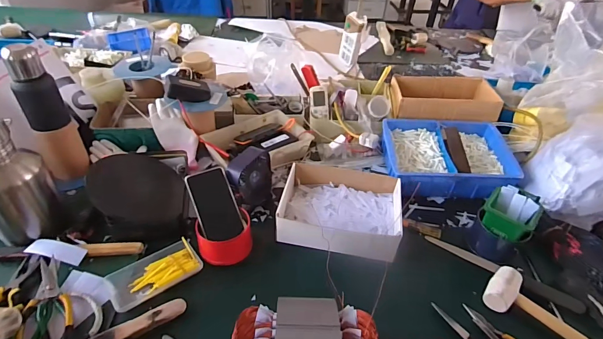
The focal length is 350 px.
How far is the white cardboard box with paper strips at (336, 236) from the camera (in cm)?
72.7
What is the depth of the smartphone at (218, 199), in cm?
67.8
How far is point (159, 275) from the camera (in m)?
0.617
